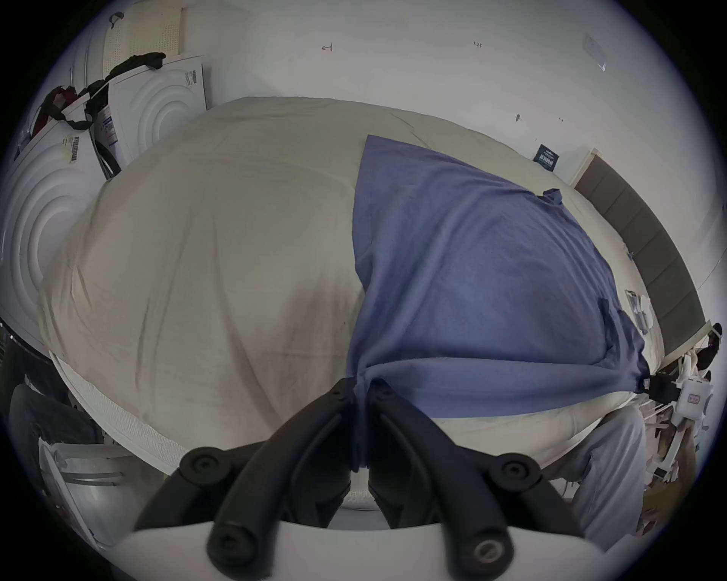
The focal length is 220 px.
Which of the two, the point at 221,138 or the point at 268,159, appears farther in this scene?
the point at 221,138

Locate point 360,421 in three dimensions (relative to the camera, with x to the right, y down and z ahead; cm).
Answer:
(-0.2, 6.3, 9.1)

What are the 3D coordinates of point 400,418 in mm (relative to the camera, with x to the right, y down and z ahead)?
(14, 48, 72)

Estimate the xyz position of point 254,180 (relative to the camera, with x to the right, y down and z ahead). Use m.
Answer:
(-0.147, -0.148, 0.239)

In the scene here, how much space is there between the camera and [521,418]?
0.133 metres

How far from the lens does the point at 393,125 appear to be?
18.48 inches

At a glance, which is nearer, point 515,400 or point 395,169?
point 515,400

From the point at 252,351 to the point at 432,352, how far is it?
0.435ft

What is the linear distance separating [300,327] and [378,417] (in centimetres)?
9.4

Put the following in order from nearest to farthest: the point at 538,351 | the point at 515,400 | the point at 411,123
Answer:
the point at 515,400
the point at 538,351
the point at 411,123

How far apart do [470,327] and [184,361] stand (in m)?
0.232

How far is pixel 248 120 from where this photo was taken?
0.395m

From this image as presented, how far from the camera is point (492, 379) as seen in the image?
0.450 ft

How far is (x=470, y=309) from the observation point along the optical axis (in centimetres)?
17.0

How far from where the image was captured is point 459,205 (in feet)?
0.860

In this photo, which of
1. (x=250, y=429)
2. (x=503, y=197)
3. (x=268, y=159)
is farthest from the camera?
(x=503, y=197)

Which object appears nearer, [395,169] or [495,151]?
[395,169]

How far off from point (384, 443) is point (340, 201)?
23.4 centimetres

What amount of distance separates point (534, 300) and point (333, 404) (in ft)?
0.804

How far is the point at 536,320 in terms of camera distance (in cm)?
18.6

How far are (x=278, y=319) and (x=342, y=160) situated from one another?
26.6cm

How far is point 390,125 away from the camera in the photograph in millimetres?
462

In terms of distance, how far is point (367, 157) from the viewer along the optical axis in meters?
0.306
